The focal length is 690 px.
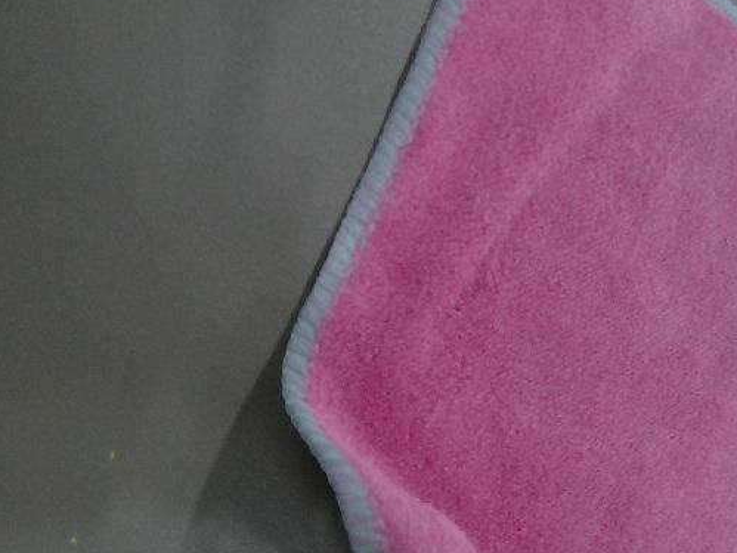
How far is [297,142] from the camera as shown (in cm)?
16.7

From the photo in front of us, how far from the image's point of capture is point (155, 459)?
0.527 feet

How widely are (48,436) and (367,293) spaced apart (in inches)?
3.19

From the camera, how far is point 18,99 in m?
0.142

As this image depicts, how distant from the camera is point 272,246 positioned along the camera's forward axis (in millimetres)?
167

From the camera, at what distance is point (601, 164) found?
207 millimetres

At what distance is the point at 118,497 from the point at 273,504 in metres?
0.038

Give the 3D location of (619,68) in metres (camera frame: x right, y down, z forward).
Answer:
(0.075, -0.062, 0.205)

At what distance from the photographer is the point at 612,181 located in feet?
0.684

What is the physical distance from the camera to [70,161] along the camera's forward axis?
0.483ft

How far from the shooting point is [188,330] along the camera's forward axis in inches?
6.34

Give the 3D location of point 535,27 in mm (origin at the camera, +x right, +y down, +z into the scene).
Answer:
(46, -69, 192)

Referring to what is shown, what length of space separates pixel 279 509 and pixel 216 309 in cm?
5.5

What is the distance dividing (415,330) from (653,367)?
0.091m

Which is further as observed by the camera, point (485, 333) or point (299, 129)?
point (485, 333)

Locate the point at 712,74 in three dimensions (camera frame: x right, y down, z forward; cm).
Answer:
(11.1, -6.5, 22.1)

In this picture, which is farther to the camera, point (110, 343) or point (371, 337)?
point (371, 337)

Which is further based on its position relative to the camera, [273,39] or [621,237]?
[621,237]

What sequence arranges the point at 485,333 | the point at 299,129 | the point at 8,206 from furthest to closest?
the point at 485,333
the point at 299,129
the point at 8,206

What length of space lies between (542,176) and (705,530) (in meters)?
0.144

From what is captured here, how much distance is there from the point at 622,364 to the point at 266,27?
0.146m

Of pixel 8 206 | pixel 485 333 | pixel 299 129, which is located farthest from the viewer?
pixel 485 333

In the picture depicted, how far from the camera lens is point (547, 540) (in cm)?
20.9
